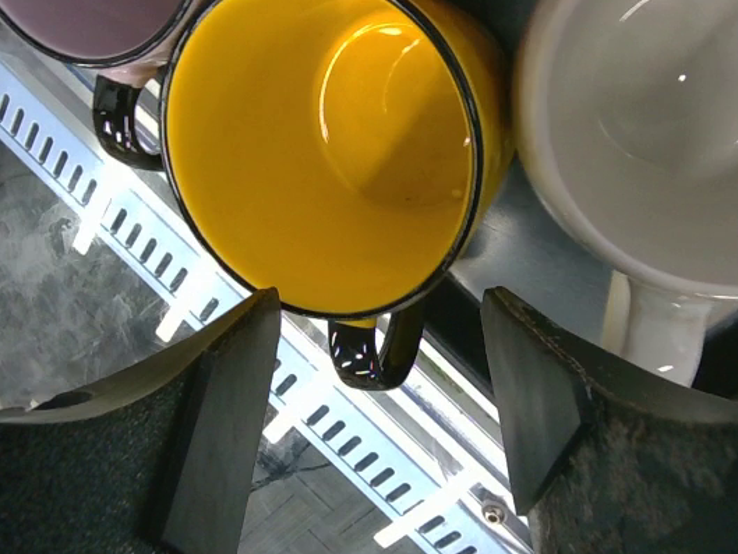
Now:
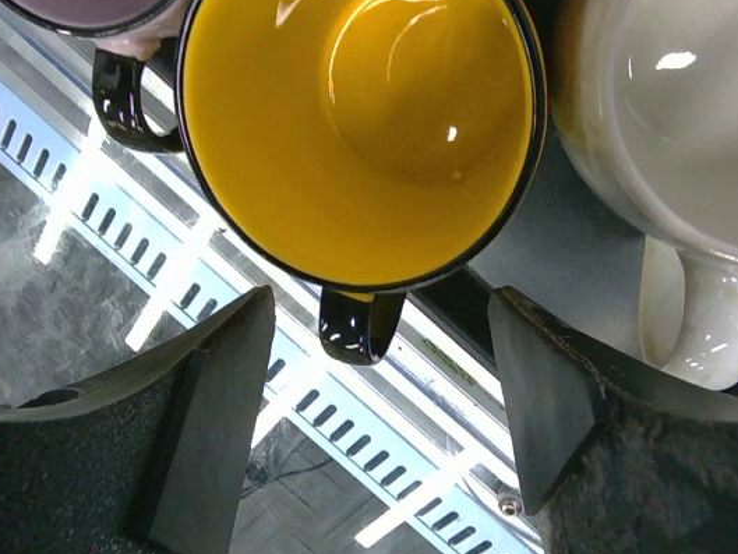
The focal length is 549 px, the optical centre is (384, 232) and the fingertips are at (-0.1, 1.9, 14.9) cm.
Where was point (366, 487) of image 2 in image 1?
[370, 500]
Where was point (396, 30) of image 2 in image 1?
[388, 54]
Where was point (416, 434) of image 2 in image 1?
[419, 453]
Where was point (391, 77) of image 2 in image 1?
[387, 106]
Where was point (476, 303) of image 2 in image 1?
[471, 324]
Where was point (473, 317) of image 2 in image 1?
[469, 341]
